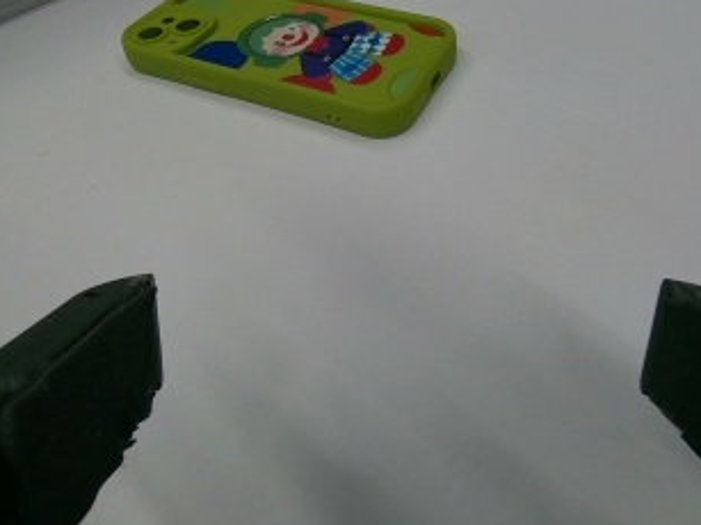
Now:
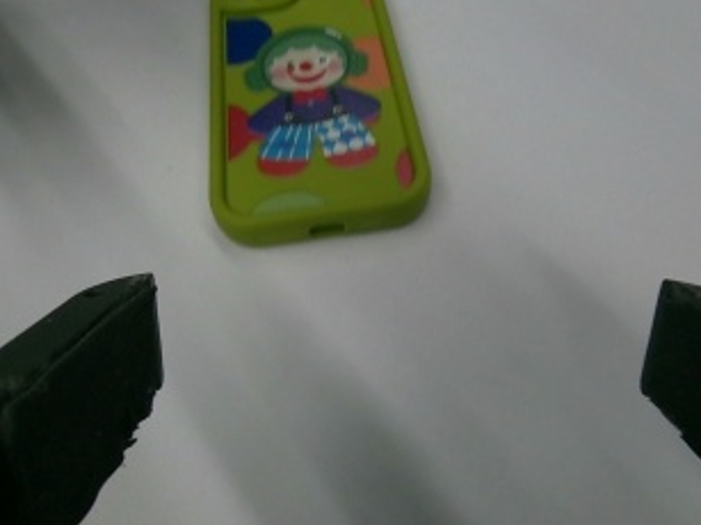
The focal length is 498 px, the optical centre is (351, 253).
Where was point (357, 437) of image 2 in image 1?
[273, 404]
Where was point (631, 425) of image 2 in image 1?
[539, 363]
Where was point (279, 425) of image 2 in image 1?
[195, 403]
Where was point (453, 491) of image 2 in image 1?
[370, 444]
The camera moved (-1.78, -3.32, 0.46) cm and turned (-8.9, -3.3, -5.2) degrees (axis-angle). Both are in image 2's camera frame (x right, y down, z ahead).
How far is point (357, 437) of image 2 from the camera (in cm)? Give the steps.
In image 1: (273, 404)
Lens distortion: small
With the camera's turn undone = (273, 404) rotated by (8.9, 3.3, 5.2) degrees = (295, 316)
Disparity in y = 316 - 437 = -121 px
Pixels from centre = 316 - 253 = 63 px
Depth = (focal length * move down - pixels from centre * move ahead) / disparity = (498 * (-3.32) - 63 * 0.46) / (-121) = (-1653.36 - 28.98) / (-121) = -1682.34 / (-121) = 13.9 cm
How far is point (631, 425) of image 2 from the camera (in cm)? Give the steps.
In image 1: (539, 363)
Lens distortion: small
With the camera's turn undone = (539, 363) rotated by (8.9, 3.3, 5.2) degrees = (560, 303)
Disparity in y = 303 - 425 = -122 px
Pixels from centre = 303 - 253 = 50 px
Depth = (focal length * move down - pixels from centre * move ahead) / disparity = (498 * (-3.32) - 50 * 0.46) / (-122) = (-1653.36 - 23) / (-122) = -1676.36 / (-122) = 13.7 cm
